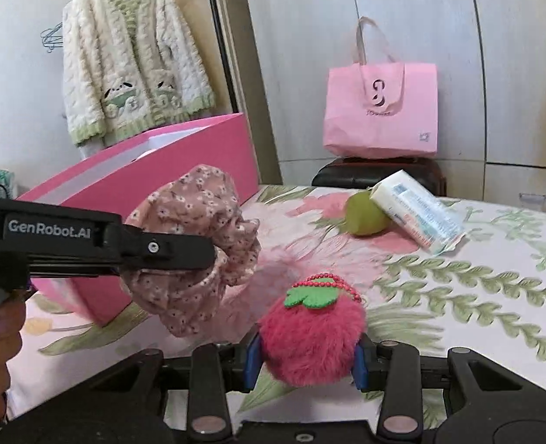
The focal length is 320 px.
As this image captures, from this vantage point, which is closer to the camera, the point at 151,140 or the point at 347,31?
the point at 151,140

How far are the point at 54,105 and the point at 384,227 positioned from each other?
5.411ft

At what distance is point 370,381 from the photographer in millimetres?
86

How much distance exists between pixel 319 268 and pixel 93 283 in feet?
0.62

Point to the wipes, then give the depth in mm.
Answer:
(421, 210), 247 mm

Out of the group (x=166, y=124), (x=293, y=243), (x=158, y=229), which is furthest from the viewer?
(x=166, y=124)

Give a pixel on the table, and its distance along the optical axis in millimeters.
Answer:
[495, 280], 199 millimeters

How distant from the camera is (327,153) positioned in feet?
3.47

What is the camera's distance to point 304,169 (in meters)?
1.13

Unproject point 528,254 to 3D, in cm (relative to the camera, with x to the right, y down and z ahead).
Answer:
(21.9, 2.2, 21.6)

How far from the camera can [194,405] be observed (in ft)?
0.20

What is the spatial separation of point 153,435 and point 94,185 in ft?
0.76

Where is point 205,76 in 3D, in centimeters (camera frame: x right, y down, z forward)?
(-26.1, -55.5, 113.2)

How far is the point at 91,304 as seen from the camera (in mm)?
234

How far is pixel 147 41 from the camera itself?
3.246ft

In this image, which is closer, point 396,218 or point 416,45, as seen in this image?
point 396,218

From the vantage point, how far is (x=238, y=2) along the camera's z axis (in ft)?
3.66

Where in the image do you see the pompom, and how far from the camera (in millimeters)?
[312,341], 113 millimeters

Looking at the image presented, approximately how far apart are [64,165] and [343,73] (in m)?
1.35

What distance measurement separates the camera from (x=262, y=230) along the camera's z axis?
0.34 meters
